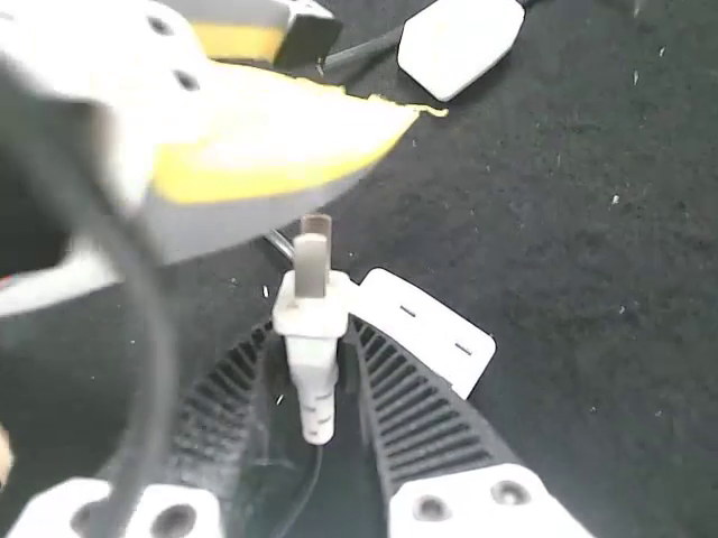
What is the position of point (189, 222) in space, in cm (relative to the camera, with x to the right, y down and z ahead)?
(-1.9, -0.5, 6.0)

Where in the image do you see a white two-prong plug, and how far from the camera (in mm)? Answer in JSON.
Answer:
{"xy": [305, 294], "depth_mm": 109}

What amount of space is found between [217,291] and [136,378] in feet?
0.128

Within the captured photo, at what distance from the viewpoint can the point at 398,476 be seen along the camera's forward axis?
0.080 m

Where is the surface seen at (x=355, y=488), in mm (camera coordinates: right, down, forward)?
(1, 73, 164)

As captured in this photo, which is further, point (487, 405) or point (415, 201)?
point (415, 201)

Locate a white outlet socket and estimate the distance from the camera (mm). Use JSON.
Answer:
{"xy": [434, 325], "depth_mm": 166}

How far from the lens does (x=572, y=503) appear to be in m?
0.165

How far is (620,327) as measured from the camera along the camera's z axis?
0.606 feet

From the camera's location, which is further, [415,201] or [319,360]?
[415,201]

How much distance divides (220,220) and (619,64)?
22.3 centimetres

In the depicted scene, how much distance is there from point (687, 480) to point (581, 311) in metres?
0.064

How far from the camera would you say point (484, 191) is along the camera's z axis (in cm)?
20.0

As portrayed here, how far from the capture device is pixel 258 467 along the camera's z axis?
89 millimetres

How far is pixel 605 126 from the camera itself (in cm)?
21.2

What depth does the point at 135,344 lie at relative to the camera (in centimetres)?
17.7

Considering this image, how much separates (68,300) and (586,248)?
7.49 inches

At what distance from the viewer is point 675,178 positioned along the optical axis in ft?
0.675

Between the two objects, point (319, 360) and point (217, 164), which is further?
point (319, 360)
